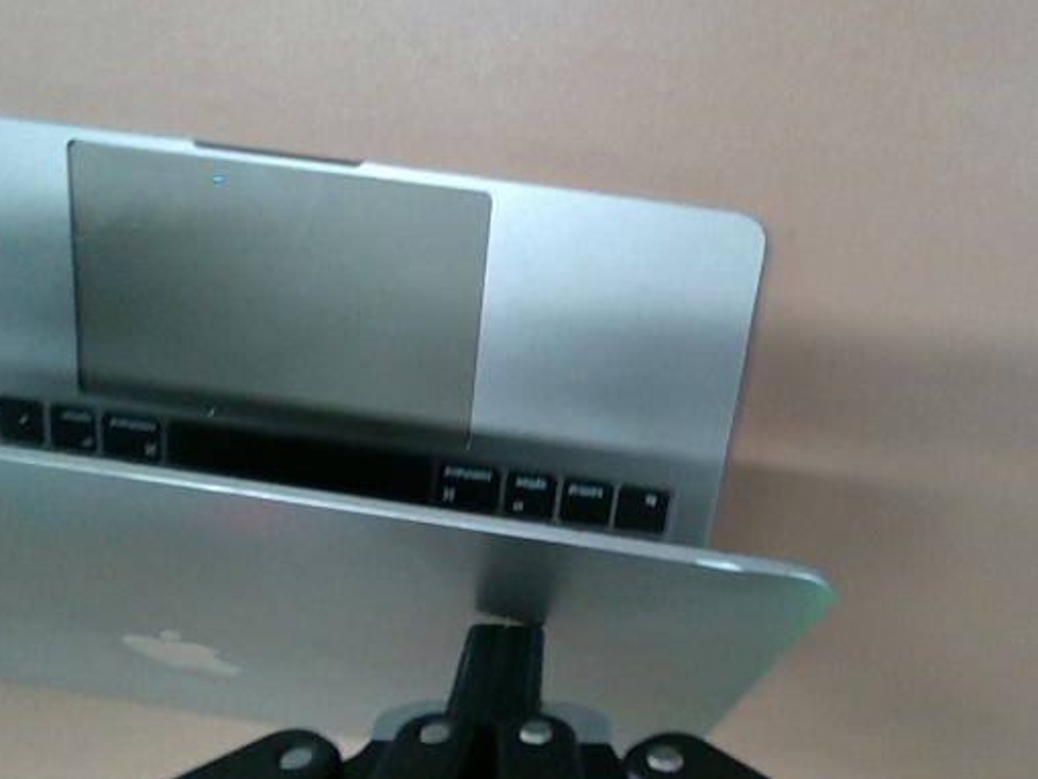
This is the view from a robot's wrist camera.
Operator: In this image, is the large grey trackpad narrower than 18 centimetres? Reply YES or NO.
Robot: YES
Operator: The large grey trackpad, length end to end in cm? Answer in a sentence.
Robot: I make the large grey trackpad about 13.6 centimetres.
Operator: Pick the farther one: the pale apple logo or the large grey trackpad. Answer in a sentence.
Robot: The large grey trackpad is more distant.
